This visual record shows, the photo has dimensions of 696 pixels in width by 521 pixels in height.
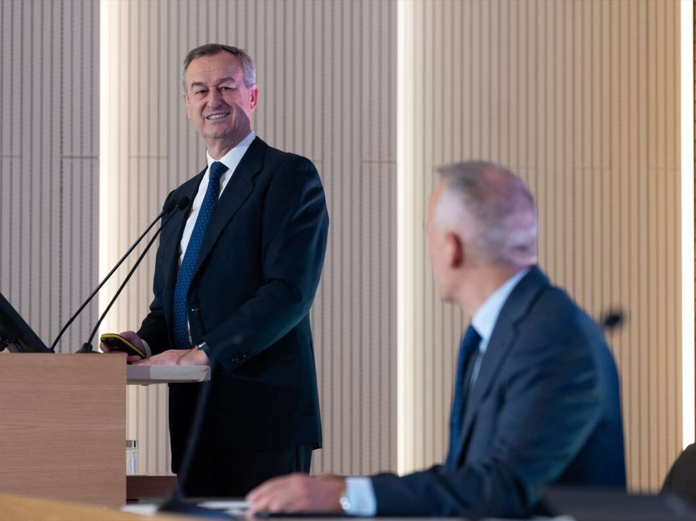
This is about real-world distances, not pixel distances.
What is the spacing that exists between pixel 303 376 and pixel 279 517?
2.80 m

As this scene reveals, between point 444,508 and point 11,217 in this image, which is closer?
point 444,508

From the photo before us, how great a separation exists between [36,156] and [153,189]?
51 cm

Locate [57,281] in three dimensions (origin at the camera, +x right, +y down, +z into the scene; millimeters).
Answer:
(-1211, 88, 9548)

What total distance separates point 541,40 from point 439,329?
1368 millimetres

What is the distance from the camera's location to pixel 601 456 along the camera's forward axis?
325 centimetres

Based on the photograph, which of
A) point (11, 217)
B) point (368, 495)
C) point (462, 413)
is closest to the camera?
point (368, 495)

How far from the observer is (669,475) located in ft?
16.4

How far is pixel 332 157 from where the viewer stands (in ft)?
32.5

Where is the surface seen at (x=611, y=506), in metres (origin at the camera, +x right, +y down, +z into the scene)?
(0.28, 0.26, 2.44)

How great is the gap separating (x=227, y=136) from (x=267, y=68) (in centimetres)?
395

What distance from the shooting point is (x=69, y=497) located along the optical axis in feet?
15.6

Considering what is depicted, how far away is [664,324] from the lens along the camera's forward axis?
1015 cm

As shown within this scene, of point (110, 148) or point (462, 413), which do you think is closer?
point (462, 413)

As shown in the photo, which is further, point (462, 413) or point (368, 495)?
point (462, 413)

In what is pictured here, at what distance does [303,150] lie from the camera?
32.4ft

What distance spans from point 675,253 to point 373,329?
1420 mm

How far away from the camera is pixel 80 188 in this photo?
9.60m

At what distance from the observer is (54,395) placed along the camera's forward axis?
15.7 feet

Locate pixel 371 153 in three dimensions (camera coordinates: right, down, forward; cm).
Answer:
(10, -46, 993)

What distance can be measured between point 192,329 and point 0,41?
427 cm

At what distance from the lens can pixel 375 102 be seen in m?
9.96

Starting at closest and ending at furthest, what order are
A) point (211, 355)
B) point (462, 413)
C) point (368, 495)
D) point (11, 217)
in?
point (368, 495)
point (462, 413)
point (211, 355)
point (11, 217)
